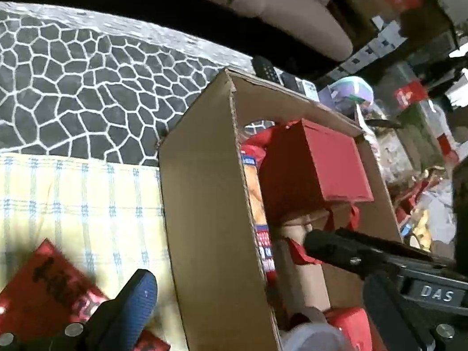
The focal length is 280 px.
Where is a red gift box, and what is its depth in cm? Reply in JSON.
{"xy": [312, 168], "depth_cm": 28.3}
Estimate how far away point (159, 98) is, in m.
0.325
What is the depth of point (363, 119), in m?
0.593
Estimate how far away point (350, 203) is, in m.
0.322
